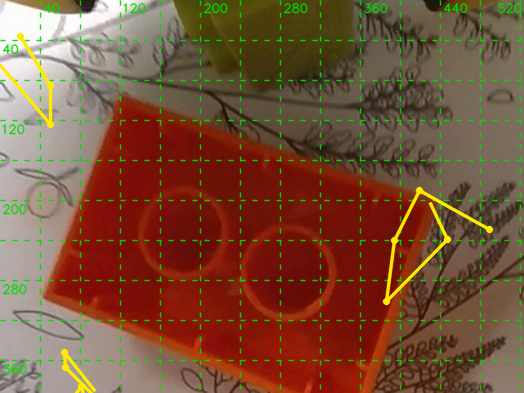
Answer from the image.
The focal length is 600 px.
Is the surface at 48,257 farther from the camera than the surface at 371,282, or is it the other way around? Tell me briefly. The farther one is the surface at 48,257.
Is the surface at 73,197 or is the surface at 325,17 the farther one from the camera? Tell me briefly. I think the surface at 73,197.
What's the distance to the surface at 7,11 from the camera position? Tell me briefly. It's roughly 11.9 cm from the lens.
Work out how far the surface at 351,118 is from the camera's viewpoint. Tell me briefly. About 10.6 cm from the camera.
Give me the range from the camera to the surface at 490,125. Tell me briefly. Somewhere near 10.2 cm.
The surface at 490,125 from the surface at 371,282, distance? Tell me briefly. Just about 4.0 cm.
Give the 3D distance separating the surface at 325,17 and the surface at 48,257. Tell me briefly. That's roughly 6.6 cm.
